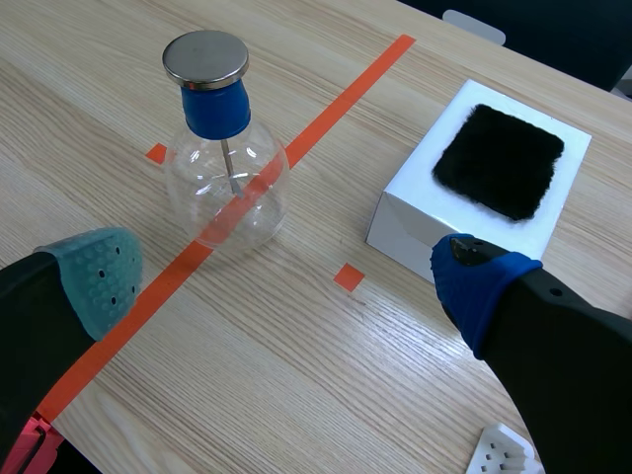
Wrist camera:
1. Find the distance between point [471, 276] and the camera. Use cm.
10.4
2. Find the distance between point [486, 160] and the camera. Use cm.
28.5
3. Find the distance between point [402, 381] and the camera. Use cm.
28.4
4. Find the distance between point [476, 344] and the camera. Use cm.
10.4
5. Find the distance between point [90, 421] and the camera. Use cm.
25.5
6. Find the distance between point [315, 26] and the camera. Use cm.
48.6
